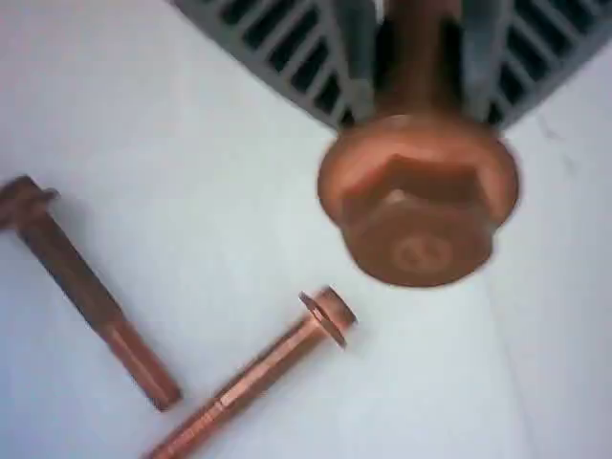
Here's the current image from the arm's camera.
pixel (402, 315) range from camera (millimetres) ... 293
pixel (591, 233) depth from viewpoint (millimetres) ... 260
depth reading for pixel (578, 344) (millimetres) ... 262
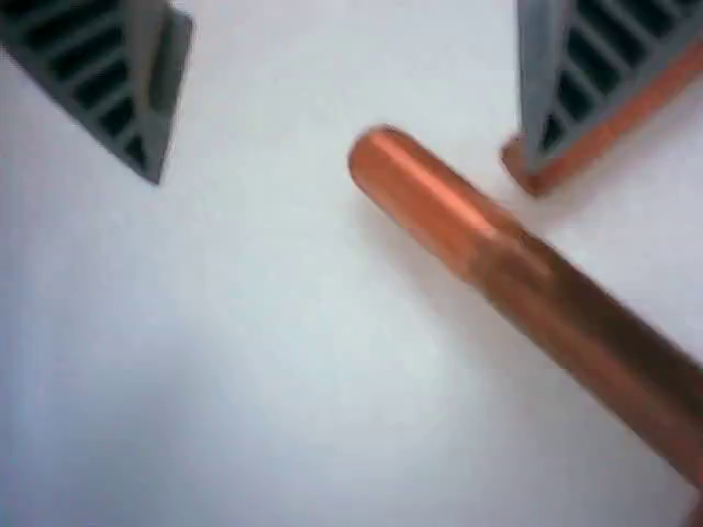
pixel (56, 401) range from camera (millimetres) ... 160
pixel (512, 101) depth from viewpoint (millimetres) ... 147
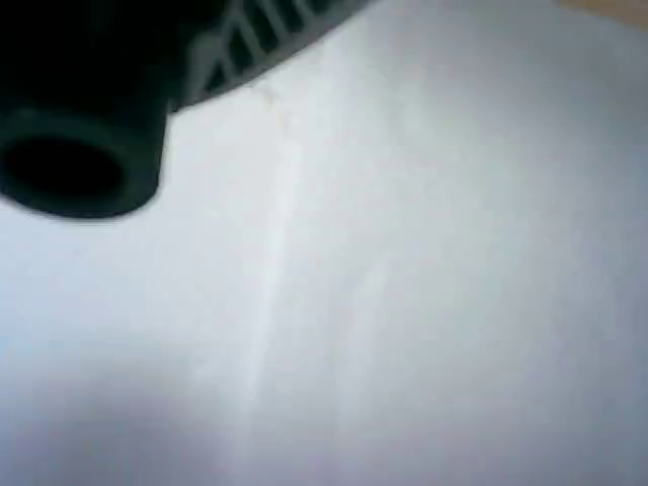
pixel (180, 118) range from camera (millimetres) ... 174
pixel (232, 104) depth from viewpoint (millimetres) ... 171
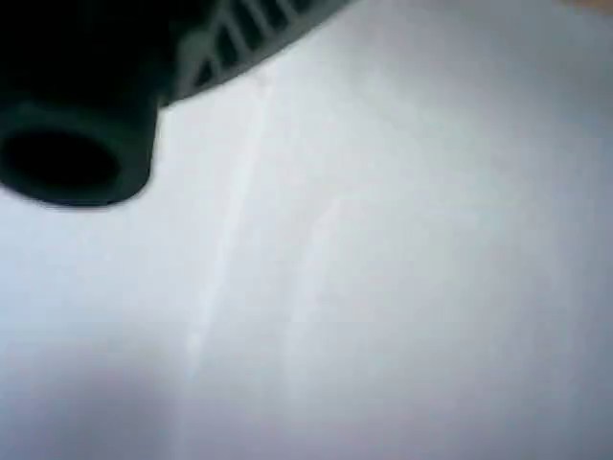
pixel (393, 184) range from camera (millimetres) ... 184
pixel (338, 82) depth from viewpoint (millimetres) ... 169
